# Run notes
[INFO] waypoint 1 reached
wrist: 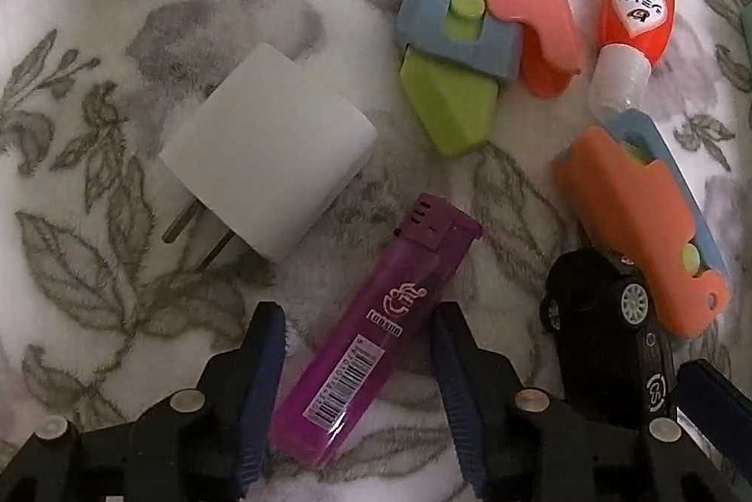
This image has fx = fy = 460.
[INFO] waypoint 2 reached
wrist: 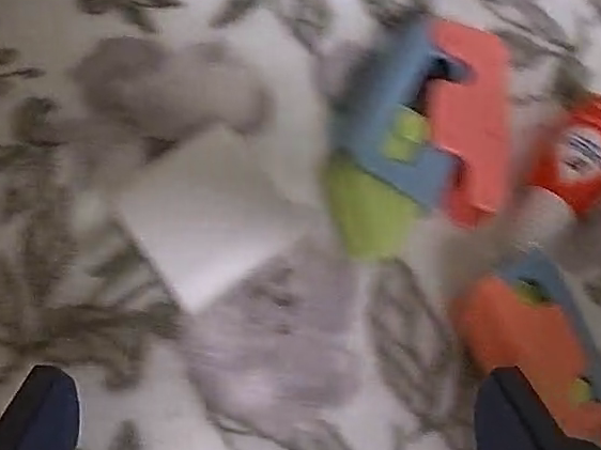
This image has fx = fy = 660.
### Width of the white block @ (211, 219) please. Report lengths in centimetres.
4.2

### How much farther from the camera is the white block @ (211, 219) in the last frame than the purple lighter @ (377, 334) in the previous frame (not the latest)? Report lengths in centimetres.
6.9

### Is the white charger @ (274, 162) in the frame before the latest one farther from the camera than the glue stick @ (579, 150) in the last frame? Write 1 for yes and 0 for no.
0

